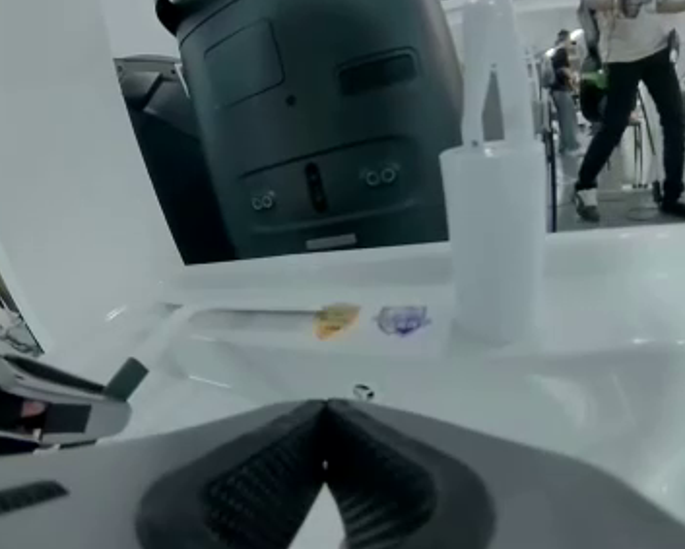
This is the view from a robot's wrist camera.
What's the depth of the surface at 160,138 in this frame, in centimeters? Tell me briefly. -> 67.7 centimeters.
depth check: the surface at 416,97 beyond the surface at 451,222? Return a boolean. -> true
Compute the depth of the surface at 286,513 in camera coordinates. Use centimeters. Tell me briefly. -> About 8.2 centimeters.
Depth estimate for the surface at 323,210, please. Use centimeters. Tell me briefly. -> 50.9 centimeters, roughly.
Which object lies further away from the lens, the surface at 292,103 or the surface at 418,357? Tell me briefly. -> the surface at 292,103
